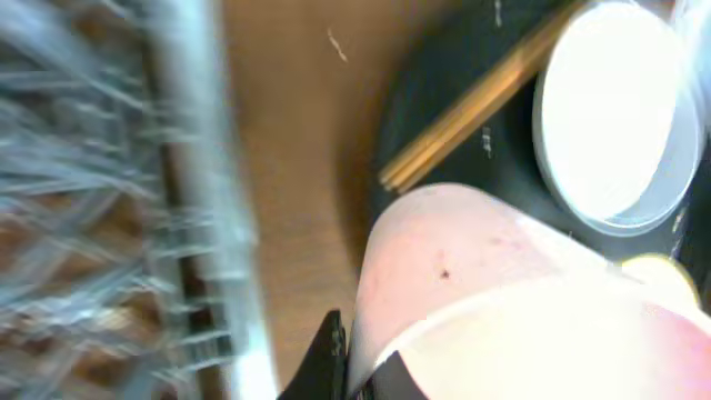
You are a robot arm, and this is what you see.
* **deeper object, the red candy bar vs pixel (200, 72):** red candy bar not found
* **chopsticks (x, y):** (478, 101)
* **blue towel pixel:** not visible
